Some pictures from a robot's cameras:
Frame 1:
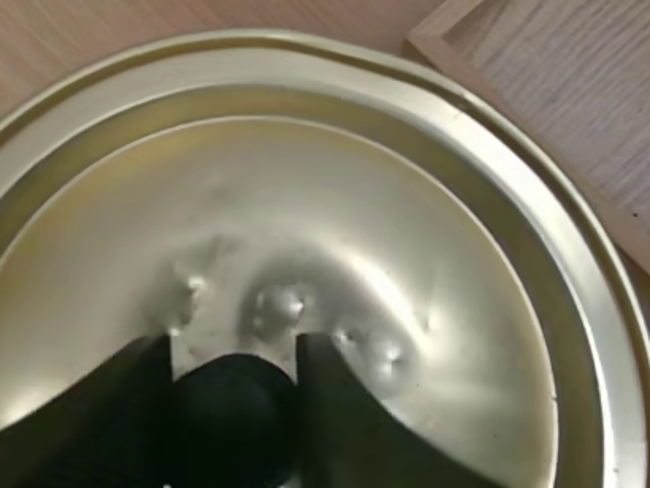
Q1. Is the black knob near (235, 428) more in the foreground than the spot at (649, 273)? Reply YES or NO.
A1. YES

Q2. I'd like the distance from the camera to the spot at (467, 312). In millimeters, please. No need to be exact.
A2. 134 millimetres

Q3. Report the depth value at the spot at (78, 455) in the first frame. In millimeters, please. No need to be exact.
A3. 79 millimetres

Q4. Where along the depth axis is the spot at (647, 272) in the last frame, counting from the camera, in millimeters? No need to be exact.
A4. 181 millimetres

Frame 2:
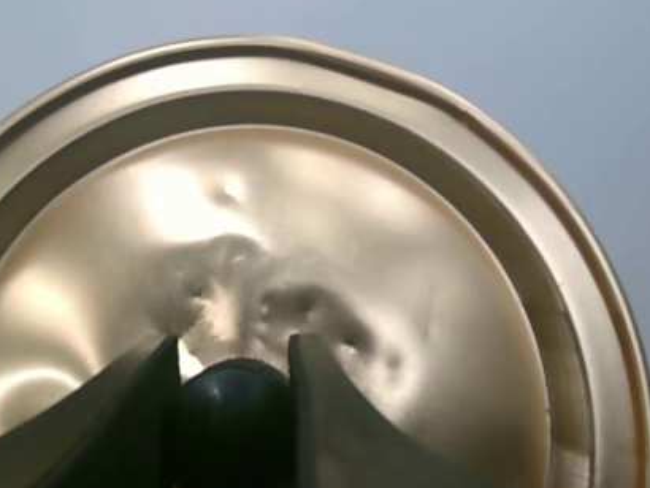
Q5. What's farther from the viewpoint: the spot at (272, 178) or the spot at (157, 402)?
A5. the spot at (272, 178)

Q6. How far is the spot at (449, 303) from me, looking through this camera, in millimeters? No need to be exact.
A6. 144 millimetres

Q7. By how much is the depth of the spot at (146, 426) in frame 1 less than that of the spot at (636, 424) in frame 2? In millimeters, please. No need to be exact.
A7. 28 millimetres

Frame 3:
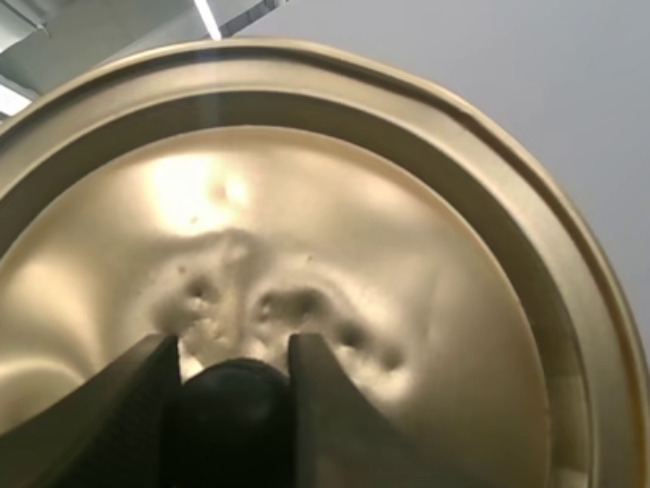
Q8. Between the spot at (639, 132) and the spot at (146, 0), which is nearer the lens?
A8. the spot at (639, 132)

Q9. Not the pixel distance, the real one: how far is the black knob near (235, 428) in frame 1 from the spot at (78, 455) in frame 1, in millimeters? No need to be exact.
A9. 35 millimetres

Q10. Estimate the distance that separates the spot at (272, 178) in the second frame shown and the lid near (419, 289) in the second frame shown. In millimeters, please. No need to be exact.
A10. 43 millimetres

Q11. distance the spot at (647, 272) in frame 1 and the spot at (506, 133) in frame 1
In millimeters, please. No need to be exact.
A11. 76 millimetres

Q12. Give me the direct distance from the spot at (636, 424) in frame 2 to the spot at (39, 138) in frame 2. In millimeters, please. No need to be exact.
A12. 147 millimetres

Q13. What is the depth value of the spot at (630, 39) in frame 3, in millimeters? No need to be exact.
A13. 383 millimetres

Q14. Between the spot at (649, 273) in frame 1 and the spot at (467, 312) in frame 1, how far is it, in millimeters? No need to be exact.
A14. 78 millimetres

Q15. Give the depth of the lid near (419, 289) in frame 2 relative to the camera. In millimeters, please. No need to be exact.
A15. 144 millimetres

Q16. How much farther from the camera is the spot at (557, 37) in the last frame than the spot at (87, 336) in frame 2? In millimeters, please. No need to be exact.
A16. 245 millimetres

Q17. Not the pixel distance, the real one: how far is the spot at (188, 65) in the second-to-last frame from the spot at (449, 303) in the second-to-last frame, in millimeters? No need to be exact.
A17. 82 millimetres

